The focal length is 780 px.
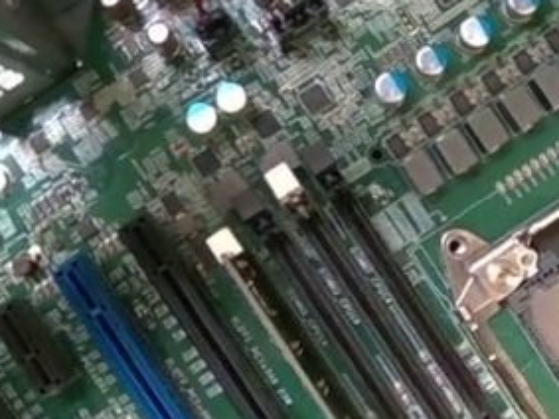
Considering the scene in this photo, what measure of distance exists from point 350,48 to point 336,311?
0.070 meters

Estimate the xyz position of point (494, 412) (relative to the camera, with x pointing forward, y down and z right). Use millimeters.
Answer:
(201, 54, 57)

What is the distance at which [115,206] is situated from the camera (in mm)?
213

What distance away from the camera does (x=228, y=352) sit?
20.0 centimetres

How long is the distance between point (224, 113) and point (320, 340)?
0.065 metres

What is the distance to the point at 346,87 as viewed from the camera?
209 mm

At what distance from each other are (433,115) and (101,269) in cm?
9.8

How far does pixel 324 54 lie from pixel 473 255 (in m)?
0.067

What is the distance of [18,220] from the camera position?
214 millimetres

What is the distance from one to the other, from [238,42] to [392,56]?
0.041 meters

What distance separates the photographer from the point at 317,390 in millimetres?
203

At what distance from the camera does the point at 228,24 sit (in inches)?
7.71

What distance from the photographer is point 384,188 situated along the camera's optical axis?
0.682ft

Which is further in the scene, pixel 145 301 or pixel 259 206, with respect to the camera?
pixel 145 301

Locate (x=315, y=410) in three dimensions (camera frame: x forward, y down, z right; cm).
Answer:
(20.8, 5.4, 1.0)

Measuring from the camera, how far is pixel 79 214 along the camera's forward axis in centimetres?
21.3

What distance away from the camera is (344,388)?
206 mm

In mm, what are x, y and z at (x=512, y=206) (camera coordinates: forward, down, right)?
(206, -1, 63)

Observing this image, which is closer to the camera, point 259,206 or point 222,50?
point 259,206

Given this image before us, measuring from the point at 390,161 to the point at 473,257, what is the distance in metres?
0.034
